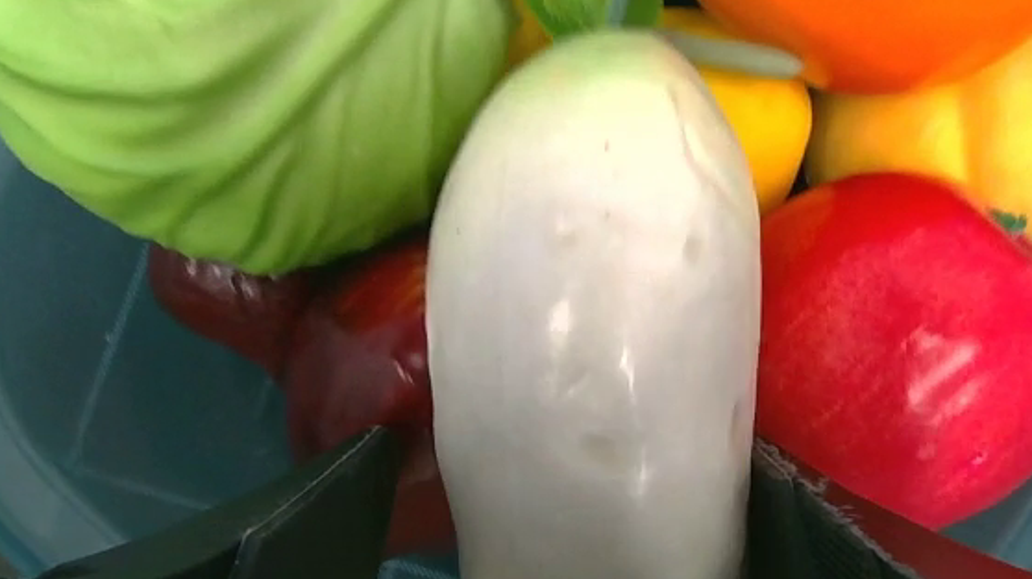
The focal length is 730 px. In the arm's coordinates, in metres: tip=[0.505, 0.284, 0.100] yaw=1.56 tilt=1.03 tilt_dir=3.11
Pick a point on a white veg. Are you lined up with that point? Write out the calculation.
White veg: at (594, 258)
Going straight down, the gripper lands at: (557, 447)
Gap right in the image ≈ 0.004 m
Gap up in the image ≈ 0.023 m
Image right, in the arm's axes = (cos(yaw), sin(yaw)) = (cos(1.56), sin(1.56)) = (0.011, 1.000)
Image up, in the arm's axes = (-sin(yaw), cos(yaw)) = (-1.000, 0.011)
Move = gap right * image right + gap up * image up = 0.004 * (0.011, 1.000) + 0.023 * (-1.000, 0.011) = (-0.023, 0.004) m
Target = tip + move = (0.505, 0.284) + (-0.023, 0.004) = (0.482, 0.288) m
Length of the move = sqrt((-0.023)^2 + 0.004^2) = 0.023 m
Lined up (within 0.02 m)? 0.023 >= 0.02, so no
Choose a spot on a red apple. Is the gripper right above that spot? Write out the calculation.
Red apple: at (931, 350)
Going straight down, the gripper lands at: (557, 447)
Gap right in the image ≈ 0.067 m
Gap up in the image ≈ 0.017 m
Image right, in the arm's axes = (cos(yaw), sin(yaw)) = (cos(1.56), sin(1.56)) = (0.011, 1.000)
Image up, in the arm's axes = (-sin(yaw), cos(yaw)) = (-1.000, 0.011)
Move = gap right * image right + gap up * image up = 0.067 * (0.011, 1.000) + 0.017 * (-1.000, 0.011) = (-0.016, 0.067) m
Target = tip + move = (0.505, 0.284) + (-0.016, 0.067) = (0.489, 0.351) m
Length of the move = sqrt((-0.016)^2 + 0.067^2) = 0.069 m
Lined up (within 0.02 m)? 0.069 >= 0.02, so no
